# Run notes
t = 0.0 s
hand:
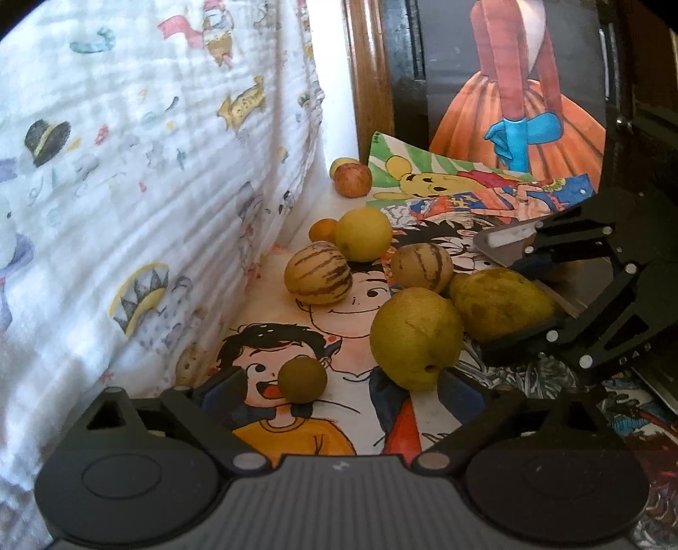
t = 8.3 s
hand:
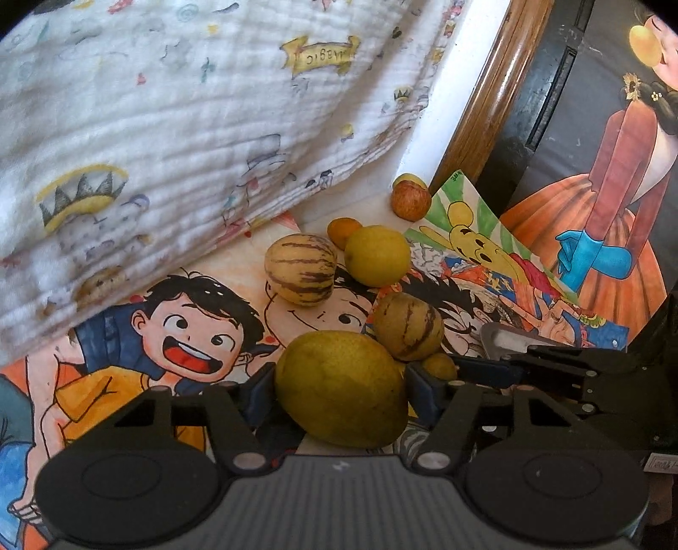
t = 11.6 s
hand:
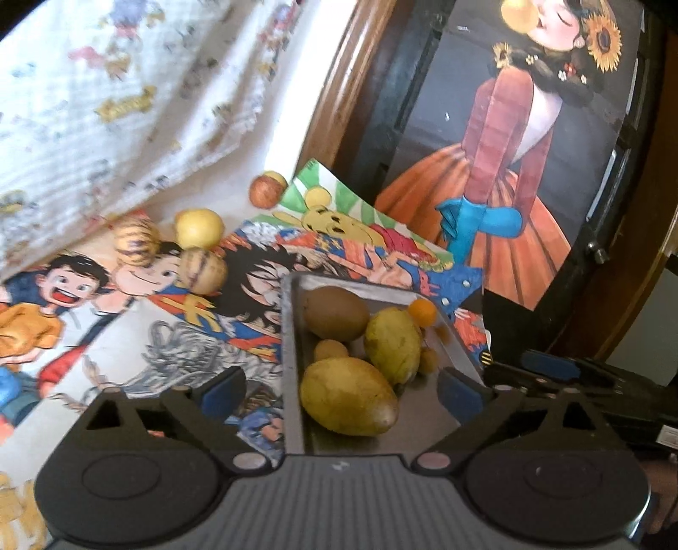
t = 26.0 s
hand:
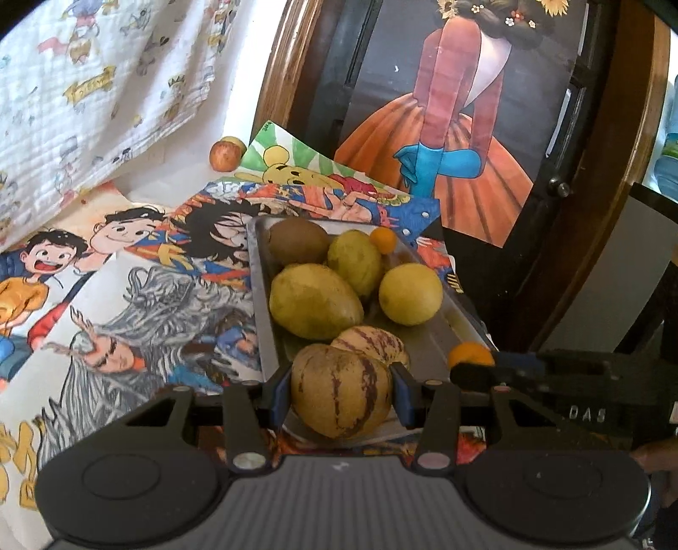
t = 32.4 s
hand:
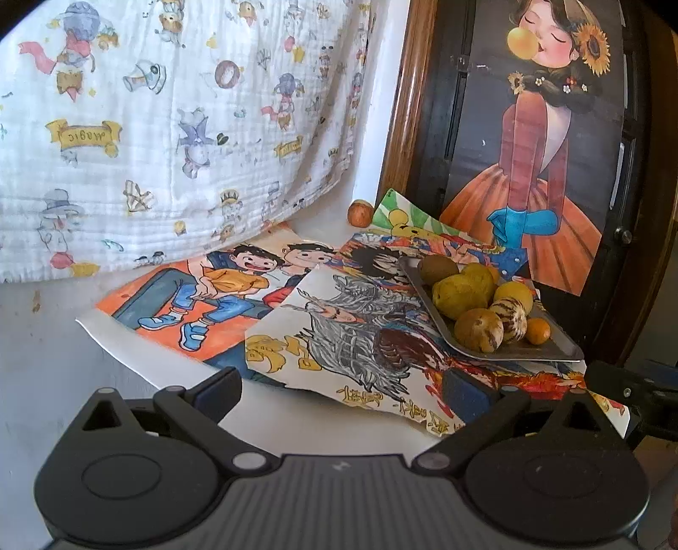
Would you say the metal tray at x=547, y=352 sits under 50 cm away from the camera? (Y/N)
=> Y
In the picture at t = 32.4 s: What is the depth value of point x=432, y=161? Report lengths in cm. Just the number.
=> 95.8
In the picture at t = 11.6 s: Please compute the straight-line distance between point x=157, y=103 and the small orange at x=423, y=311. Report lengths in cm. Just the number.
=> 37.9
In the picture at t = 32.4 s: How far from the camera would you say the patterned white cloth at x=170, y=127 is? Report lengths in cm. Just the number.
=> 23.8
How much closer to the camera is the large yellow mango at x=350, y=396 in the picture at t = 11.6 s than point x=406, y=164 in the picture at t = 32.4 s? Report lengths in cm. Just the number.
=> 59.4
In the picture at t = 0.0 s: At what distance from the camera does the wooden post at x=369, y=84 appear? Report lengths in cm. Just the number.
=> 50.5
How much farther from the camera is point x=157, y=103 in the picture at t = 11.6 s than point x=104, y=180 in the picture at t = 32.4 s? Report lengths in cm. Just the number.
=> 4.2
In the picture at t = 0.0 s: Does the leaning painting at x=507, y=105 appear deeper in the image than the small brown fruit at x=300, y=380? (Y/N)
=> Y
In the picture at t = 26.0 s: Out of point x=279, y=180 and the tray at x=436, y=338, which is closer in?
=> tray at x=436, y=338
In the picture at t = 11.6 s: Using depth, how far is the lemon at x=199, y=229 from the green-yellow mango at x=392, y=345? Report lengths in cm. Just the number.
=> 24.5
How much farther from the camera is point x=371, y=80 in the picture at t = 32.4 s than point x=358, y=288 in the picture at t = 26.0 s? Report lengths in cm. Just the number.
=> 42.9
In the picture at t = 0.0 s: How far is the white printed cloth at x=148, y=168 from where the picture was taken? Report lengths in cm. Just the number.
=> 10.1
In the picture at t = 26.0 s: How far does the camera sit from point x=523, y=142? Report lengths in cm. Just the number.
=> 74.4
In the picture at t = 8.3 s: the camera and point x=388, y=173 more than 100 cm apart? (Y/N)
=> N
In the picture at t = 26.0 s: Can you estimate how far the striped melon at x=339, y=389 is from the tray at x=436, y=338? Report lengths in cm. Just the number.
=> 18.2
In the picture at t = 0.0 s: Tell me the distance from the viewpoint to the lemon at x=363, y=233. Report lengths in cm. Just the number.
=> 29.2
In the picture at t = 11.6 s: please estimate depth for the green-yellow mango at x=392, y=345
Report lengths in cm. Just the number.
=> 26.2
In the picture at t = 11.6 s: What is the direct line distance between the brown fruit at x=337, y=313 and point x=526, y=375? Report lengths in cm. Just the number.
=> 16.8
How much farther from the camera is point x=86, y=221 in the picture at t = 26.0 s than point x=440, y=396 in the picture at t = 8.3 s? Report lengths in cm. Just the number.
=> 17.1
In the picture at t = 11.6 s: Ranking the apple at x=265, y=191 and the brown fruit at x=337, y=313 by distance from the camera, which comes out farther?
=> apple
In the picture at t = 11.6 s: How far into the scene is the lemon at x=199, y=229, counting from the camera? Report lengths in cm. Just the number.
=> 32.7
